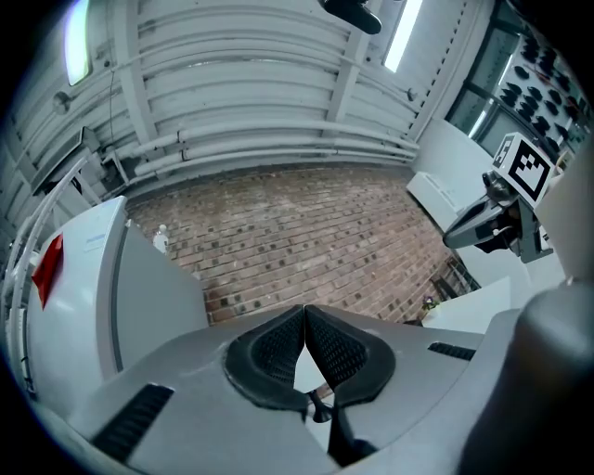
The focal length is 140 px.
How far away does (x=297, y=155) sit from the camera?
1.368 meters

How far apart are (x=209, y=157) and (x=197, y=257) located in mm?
810

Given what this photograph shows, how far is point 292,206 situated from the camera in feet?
3.373

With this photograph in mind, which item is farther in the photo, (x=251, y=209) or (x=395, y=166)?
(x=395, y=166)

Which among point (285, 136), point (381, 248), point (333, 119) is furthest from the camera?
point (333, 119)

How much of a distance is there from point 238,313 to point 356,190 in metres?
1.374

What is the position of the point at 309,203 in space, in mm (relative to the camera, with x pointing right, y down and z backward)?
(75, -256, -1073)

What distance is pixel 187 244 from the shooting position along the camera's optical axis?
0.729m

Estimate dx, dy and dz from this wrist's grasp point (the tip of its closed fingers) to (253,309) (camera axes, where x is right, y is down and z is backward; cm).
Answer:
(-23.6, 30.9, -52.0)

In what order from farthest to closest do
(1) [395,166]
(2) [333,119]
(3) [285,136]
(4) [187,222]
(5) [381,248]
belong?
(1) [395,166], (2) [333,119], (3) [285,136], (5) [381,248], (4) [187,222]

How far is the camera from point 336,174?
1372 millimetres

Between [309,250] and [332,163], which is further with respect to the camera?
[332,163]

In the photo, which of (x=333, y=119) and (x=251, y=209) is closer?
(x=251, y=209)

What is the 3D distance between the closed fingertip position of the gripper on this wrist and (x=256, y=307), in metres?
0.648

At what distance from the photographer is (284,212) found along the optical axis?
982mm

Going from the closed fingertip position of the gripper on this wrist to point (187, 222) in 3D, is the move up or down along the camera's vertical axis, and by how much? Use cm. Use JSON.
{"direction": "up", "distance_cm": 15.1}

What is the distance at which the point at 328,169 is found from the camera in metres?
1.405

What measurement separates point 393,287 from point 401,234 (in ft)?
1.715

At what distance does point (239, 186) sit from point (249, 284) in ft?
2.609

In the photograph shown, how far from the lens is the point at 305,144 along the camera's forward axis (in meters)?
1.188

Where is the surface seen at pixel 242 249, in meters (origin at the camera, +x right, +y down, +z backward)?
(-0.336, 0.075, -0.786)

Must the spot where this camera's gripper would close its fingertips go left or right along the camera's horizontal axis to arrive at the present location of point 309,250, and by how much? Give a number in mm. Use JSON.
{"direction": "right", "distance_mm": 51}

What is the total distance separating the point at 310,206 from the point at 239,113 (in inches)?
45.38

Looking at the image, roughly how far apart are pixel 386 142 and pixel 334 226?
5.444ft

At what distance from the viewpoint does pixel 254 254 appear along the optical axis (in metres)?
0.782

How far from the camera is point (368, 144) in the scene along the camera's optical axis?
1.421 m

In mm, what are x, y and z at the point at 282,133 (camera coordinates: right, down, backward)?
(-160, -956, -1118)
